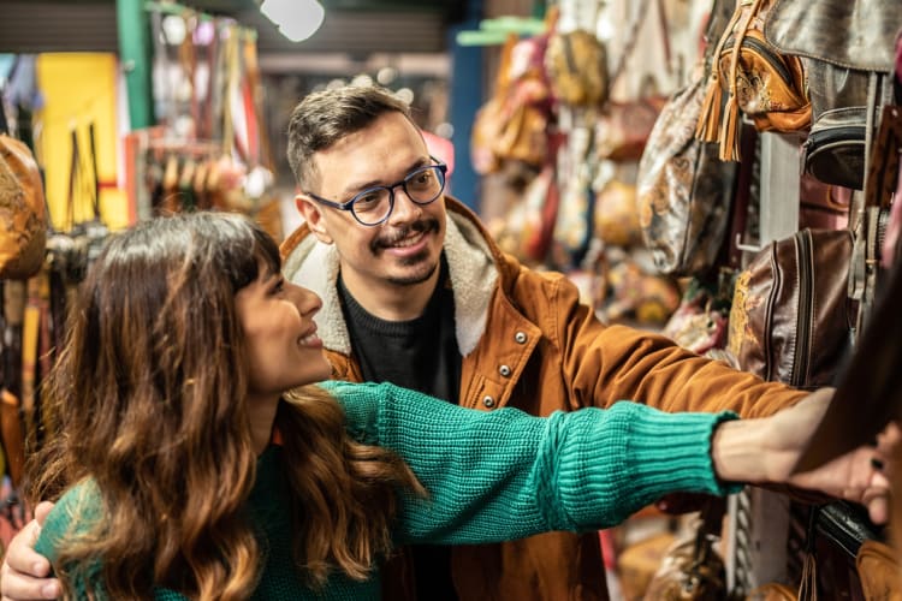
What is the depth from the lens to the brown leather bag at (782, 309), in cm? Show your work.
Opposite edges: (800, 230), (800, 389)
Real span parallel to the image plane ≈ 25.5 cm
Span in the image = 389 − 230 = 159 px
Focal length ≈ 1020 px
Depth = focal length × real span ÷ span in the image = 1020 × 25.5 ÷ 159 = 163.6 cm
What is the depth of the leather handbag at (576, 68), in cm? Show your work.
Opposite edges: (576, 29), (576, 107)
Real span parallel to the image plane ≈ 30.5 cm
Span in the image = 107 − 29 = 78 px
Depth = focal length × real span ÷ span in the image = 1020 × 30.5 ÷ 78 = 398.8 cm
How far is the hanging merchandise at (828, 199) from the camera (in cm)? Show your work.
Opposite edges: (805, 175), (805, 227)
Real span parallel to the image plane ≈ 10.7 cm
Span in the image = 227 − 175 = 52 px
Depth = focal length × real span ÷ span in the image = 1020 × 10.7 ÷ 52 = 209.9 cm
